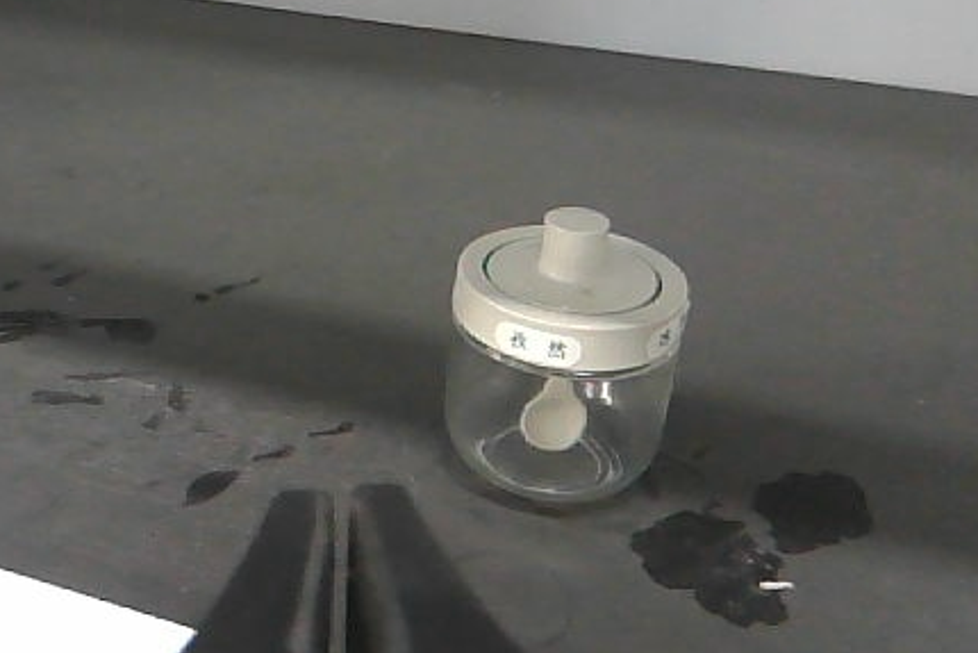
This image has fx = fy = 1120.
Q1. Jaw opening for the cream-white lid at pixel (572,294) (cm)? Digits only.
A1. 8

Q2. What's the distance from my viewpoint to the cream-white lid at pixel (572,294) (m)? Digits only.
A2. 0.38

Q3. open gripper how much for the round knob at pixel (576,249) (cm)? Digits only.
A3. 2

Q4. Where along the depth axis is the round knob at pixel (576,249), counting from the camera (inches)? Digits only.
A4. 15

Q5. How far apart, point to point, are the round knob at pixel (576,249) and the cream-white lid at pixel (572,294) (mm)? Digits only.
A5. 16

